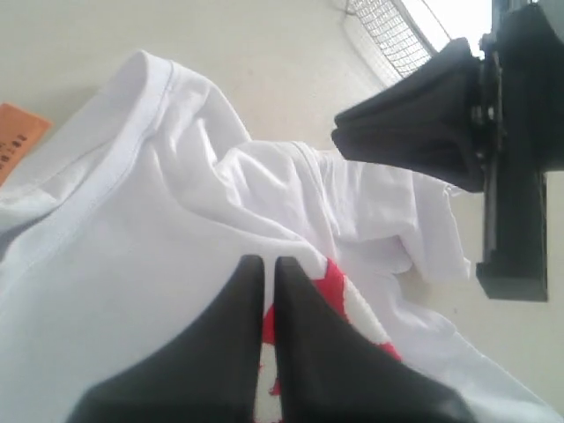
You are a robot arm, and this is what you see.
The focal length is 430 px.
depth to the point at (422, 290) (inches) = 13.0
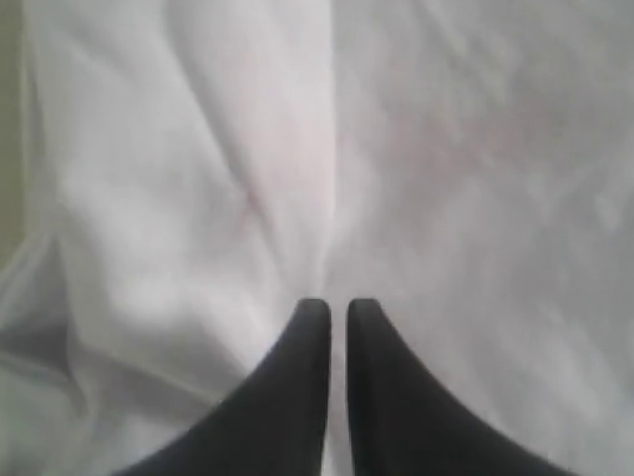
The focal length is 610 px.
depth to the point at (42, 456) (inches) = 5.6
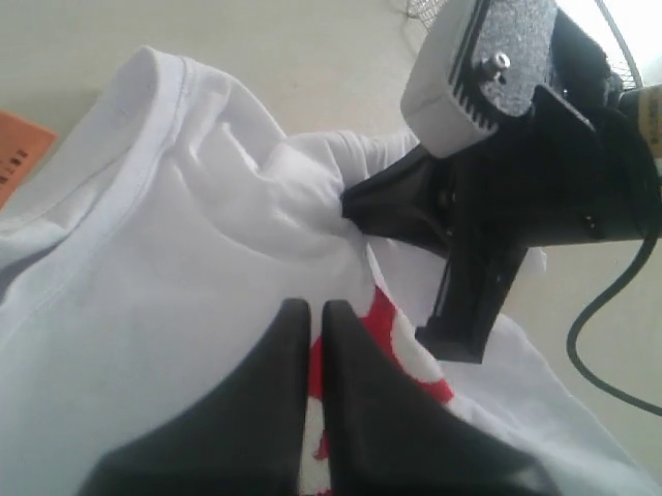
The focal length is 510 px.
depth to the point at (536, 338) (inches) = 14.3
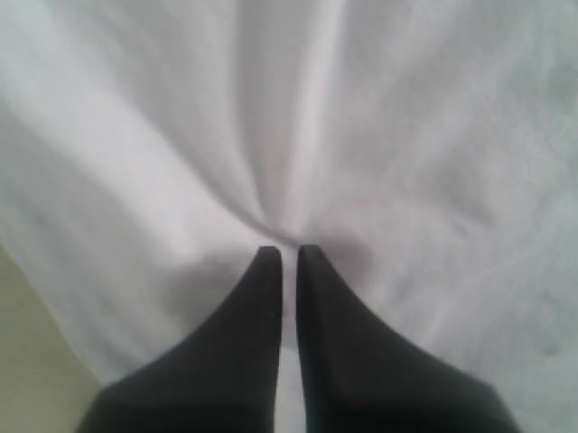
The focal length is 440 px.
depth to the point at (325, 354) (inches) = 2.8
